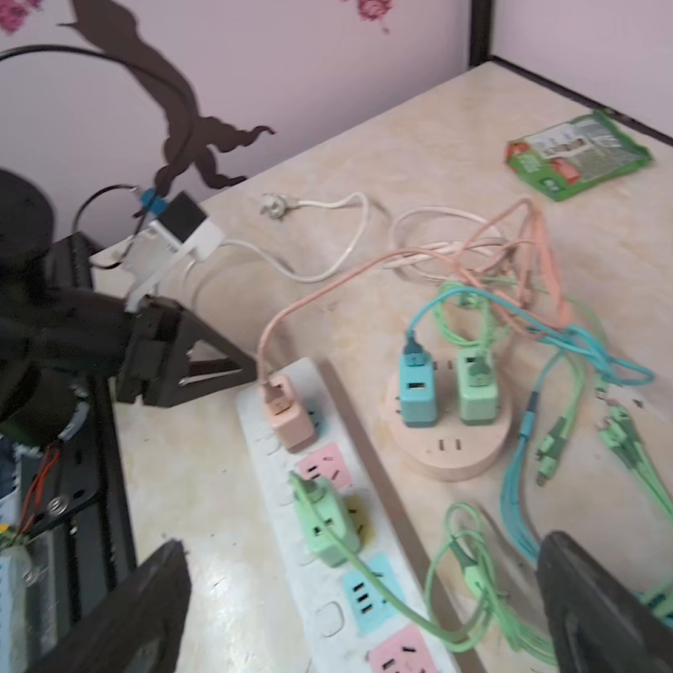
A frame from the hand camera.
<question>Is the green plug at [321, 525] beyond where the jaws end up after a 60 mm advance along their pointing direction?</question>
<answer>yep</answer>
<question>to reach the green plug at [321, 525] do the jaws go right?</question>
<answer>nope</answer>
